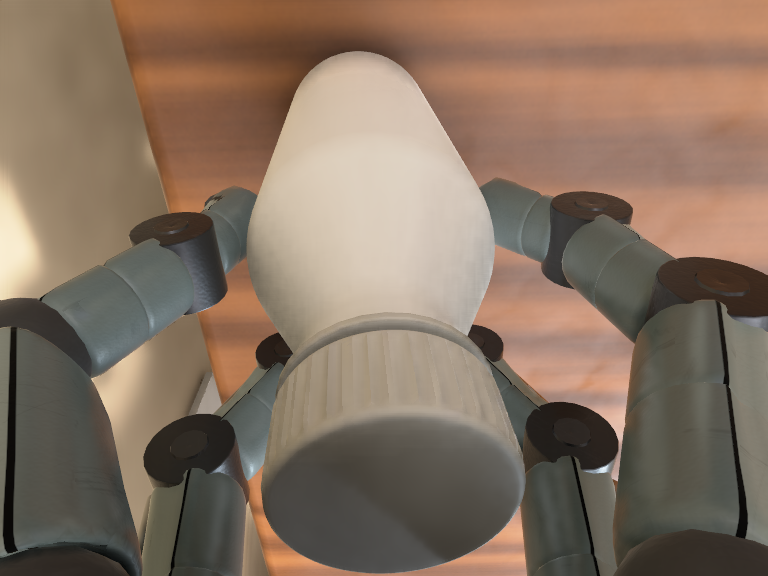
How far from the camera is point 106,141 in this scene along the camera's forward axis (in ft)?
1.841

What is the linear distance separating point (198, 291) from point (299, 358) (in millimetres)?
44

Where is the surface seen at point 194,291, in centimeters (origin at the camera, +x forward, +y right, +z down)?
(10.2, -3.8, 0.1)

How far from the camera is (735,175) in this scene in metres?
0.218

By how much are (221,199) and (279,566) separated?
34.4 centimetres

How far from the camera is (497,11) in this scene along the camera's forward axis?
18.4 cm

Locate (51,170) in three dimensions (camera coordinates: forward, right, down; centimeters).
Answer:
(46.6, -30.6, -10.8)

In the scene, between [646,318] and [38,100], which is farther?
[38,100]

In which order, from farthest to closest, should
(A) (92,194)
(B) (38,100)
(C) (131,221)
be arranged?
(C) (131,221) → (A) (92,194) → (B) (38,100)

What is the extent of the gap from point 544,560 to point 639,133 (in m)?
0.183

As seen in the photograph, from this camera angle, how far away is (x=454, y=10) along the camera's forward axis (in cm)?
18.3

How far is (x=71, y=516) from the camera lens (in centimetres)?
4.7

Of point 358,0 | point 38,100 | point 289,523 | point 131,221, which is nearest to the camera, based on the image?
point 289,523

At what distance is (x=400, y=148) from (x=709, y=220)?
198 mm

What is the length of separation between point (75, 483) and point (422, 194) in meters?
0.065

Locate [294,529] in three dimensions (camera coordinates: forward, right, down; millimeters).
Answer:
(62, -11, 29)

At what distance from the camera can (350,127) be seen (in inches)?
3.97

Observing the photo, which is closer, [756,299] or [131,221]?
[756,299]

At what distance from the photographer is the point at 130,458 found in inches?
23.21

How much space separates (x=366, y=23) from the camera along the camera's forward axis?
18.5 cm

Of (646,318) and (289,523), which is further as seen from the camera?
(646,318)

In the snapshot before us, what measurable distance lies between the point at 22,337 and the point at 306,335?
3.9 cm

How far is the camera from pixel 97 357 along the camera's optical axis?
0.082m
